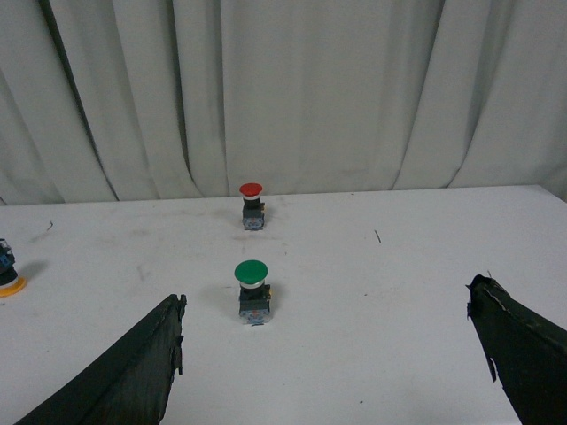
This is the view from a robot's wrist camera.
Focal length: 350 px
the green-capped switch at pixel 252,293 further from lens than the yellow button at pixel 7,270 No.
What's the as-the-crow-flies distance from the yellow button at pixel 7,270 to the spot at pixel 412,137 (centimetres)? Around 70.5 cm, point to point.
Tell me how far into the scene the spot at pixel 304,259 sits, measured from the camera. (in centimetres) 56.6 cm from the camera.
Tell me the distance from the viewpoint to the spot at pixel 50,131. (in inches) The camera is 25.1 in from the spot at pixel 50,131.
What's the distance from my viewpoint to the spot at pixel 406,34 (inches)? 22.7 in, roughly.
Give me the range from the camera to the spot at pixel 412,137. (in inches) 26.6 in.
